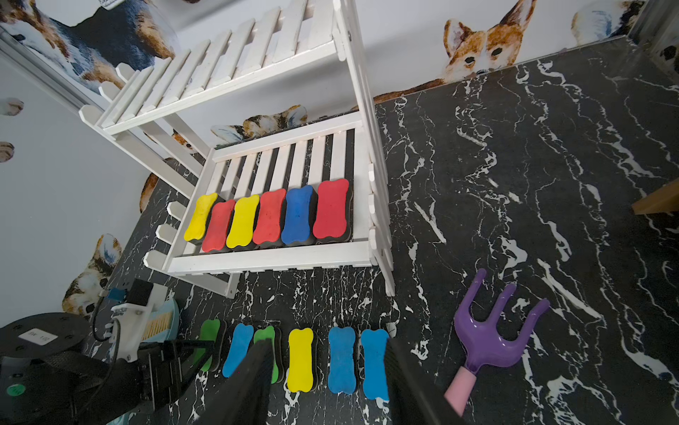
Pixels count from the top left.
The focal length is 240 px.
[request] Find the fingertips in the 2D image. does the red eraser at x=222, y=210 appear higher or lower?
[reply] Higher.
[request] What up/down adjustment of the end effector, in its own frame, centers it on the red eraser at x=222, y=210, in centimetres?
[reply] Down 5.2cm.
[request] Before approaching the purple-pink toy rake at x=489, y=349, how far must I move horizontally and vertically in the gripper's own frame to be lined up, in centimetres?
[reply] Right 18.0cm, down 15.8cm.
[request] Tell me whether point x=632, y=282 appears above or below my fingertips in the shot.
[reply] Above.
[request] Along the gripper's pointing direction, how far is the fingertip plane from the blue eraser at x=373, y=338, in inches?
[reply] 5.8in.
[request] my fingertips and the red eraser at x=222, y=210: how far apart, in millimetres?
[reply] 279mm.
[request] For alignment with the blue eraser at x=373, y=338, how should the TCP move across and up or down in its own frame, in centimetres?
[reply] Right 5.6cm, down 18.3cm.
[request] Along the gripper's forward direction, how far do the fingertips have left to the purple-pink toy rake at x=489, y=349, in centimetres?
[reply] 11.6cm.
